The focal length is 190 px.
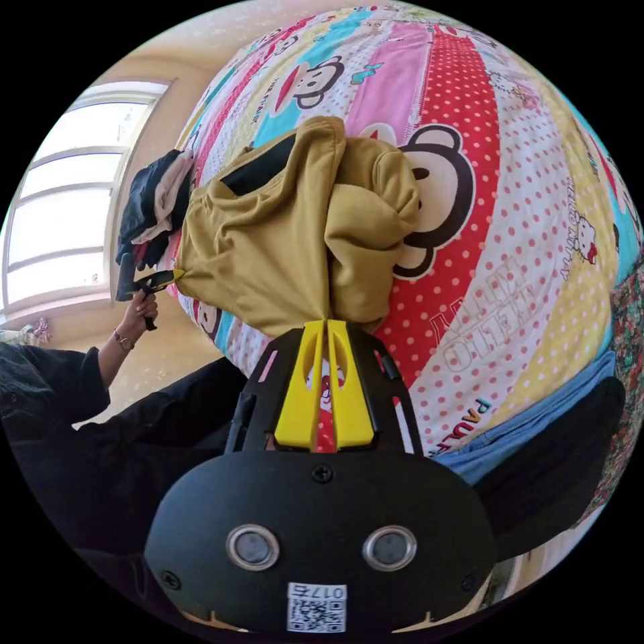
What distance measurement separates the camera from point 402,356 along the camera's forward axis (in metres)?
0.188

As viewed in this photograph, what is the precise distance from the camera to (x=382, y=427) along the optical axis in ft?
0.202

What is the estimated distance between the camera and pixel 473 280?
139 mm

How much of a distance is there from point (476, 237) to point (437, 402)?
0.566 ft

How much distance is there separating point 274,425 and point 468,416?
0.210 m

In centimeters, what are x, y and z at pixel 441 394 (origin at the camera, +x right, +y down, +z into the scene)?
(13.0, 7.0, 17.0)

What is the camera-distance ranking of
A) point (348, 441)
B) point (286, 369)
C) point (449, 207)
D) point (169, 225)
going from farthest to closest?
point (169, 225) > point (449, 207) > point (286, 369) > point (348, 441)

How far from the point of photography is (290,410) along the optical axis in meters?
0.069

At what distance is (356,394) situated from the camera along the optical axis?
7.4 cm

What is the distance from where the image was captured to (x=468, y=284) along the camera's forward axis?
142 mm

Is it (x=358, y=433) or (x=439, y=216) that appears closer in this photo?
(x=358, y=433)

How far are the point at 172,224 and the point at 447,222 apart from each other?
709mm

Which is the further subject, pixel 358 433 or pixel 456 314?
pixel 456 314

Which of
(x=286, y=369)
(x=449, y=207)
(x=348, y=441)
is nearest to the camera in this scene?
(x=348, y=441)

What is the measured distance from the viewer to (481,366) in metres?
0.145

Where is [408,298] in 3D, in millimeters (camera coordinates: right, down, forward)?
(89, -29, 176)

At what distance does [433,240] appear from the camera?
0.499ft

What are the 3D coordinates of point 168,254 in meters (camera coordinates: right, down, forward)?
(-0.554, -0.270, 0.537)

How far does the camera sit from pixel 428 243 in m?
0.155

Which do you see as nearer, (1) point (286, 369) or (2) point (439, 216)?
(1) point (286, 369)

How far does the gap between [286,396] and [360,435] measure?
0.032m

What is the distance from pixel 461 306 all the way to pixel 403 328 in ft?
0.208
